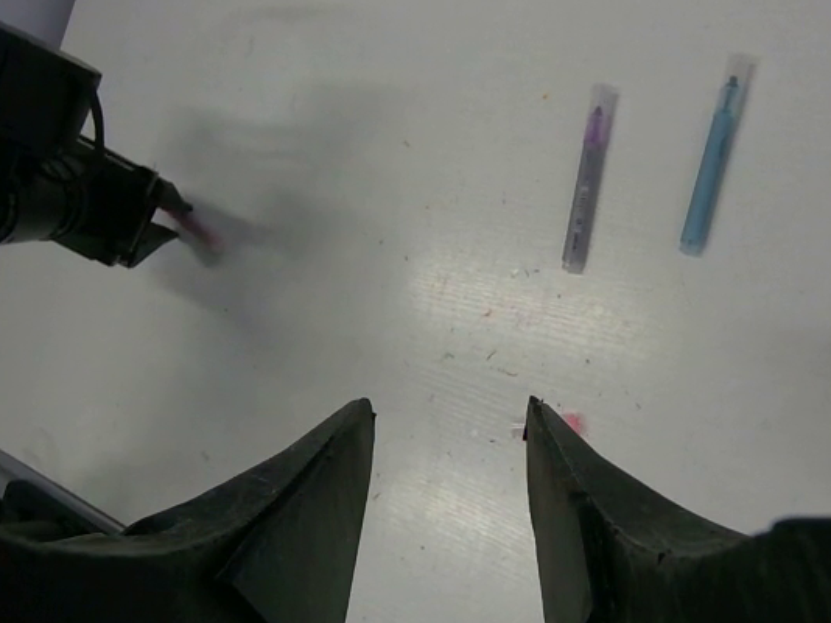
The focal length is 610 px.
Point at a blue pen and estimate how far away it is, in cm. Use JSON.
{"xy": [741, 66], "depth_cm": 35.7}
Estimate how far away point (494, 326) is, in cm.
39.9
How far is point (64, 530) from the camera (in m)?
0.52
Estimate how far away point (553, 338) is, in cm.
38.1
